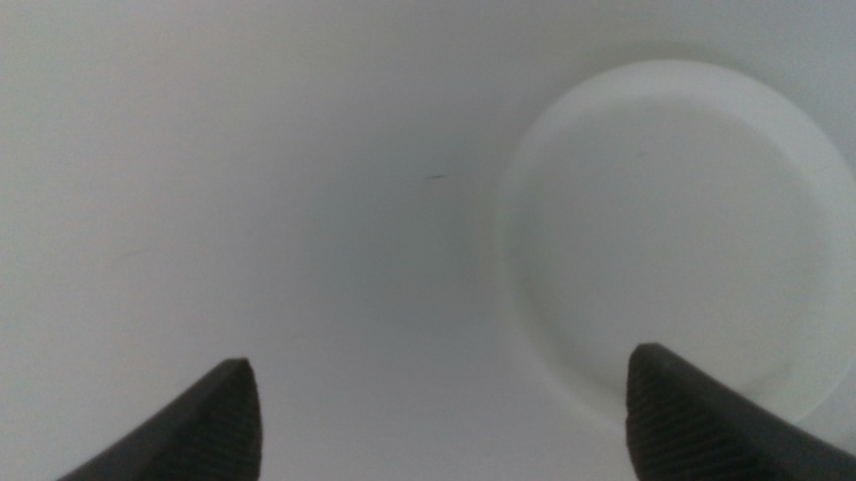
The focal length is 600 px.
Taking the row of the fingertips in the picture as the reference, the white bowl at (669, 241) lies above it.
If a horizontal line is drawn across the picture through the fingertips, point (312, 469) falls below it.
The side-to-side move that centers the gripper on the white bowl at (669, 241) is 12cm to the right.
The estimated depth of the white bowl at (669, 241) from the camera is 31cm.
